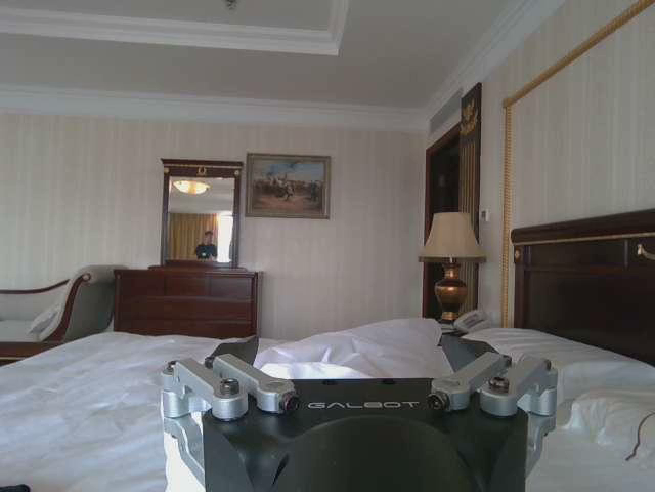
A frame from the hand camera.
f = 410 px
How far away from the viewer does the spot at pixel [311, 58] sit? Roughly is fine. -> 302cm, roughly.
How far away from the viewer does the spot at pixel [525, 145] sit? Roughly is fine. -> 223cm, roughly.
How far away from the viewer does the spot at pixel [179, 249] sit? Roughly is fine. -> 373cm, roughly.
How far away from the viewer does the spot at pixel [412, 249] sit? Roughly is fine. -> 394cm, roughly.
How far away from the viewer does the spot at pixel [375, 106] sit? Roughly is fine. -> 389cm, roughly.
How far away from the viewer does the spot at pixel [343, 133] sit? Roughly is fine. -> 392cm, roughly.
